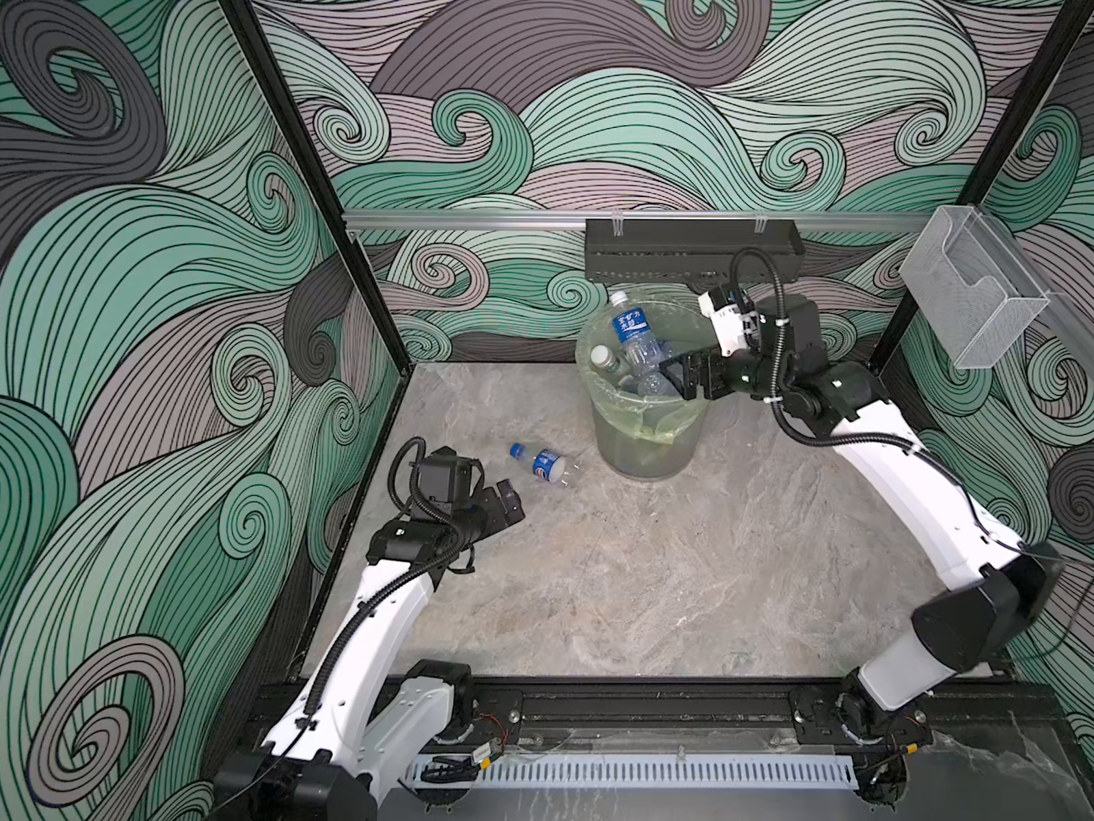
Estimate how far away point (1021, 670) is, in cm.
83.2
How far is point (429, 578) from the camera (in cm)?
53.3
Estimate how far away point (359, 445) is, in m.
1.081
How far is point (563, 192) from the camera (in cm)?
95.4
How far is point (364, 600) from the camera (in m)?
0.488
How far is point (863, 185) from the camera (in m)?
0.934
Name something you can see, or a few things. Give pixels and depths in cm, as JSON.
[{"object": "white slotted cable duct", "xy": [558, 770], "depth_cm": 71.1}, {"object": "grey mesh waste bin", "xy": [629, 453], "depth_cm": 96.5}, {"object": "black base rail", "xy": [602, 716], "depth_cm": 76.5}]
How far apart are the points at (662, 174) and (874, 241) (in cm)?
46.5
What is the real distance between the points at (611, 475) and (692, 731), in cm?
46.2
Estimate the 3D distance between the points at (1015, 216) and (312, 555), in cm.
137.9
